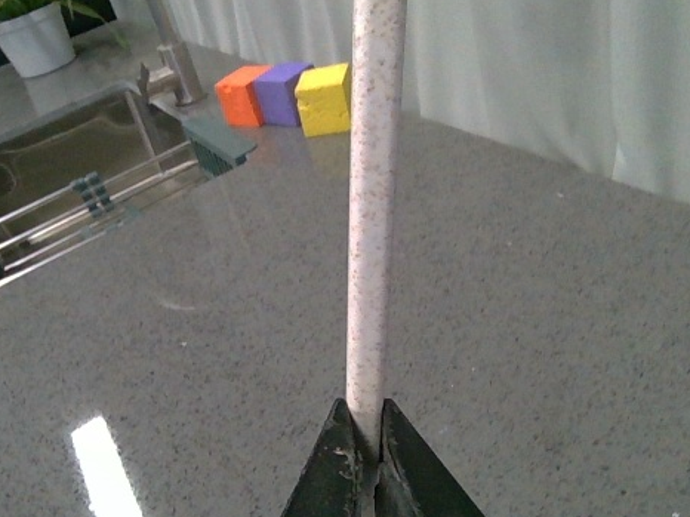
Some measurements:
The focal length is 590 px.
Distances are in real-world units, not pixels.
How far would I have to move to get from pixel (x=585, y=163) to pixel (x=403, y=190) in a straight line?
~162 mm
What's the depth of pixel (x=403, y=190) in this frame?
About 579 mm from the camera.
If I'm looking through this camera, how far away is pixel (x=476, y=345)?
It's 402 mm away.
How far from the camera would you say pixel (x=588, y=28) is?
476 mm from the camera.
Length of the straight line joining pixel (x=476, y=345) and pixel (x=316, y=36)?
Roughly 548 mm.
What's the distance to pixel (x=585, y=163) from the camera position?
Approximately 539 mm.
